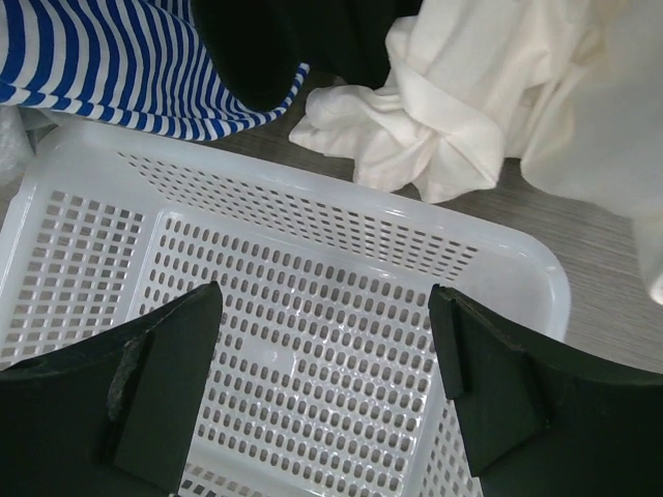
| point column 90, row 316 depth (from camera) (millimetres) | 327 |
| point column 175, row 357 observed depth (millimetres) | 108 |
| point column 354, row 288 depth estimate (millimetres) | 325 |
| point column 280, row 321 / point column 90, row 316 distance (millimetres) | 154 |
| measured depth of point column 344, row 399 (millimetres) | 322 |
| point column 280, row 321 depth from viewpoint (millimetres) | 338 |
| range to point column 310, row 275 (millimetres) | 332 |
